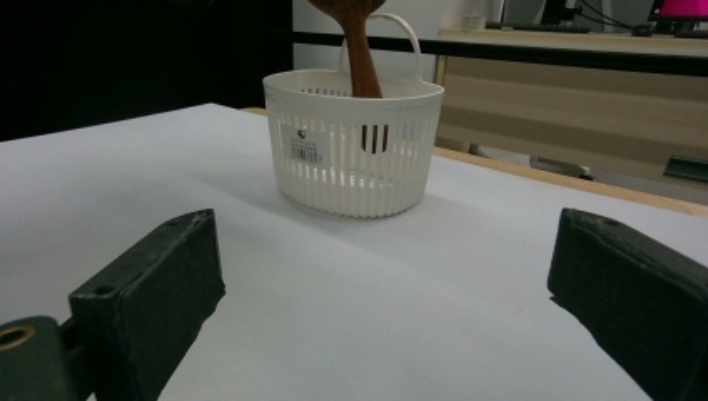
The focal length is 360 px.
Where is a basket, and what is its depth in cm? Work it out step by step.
Pixel: (356, 159)
Opposite edges: (270, 129), (439, 107)
Apparent size = √((439 − 270)² + (129 − 107)²) = 170 px
Real size ≈ 14.3 cm
Distance from the camera = focal length × real size / apparent size = 360 × 14.3 / 170 = 30.3 cm
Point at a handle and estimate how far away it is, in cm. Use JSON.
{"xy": [363, 62], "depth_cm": 31.2}
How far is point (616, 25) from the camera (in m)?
1.444
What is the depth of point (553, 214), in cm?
33.1
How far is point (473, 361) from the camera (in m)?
0.184
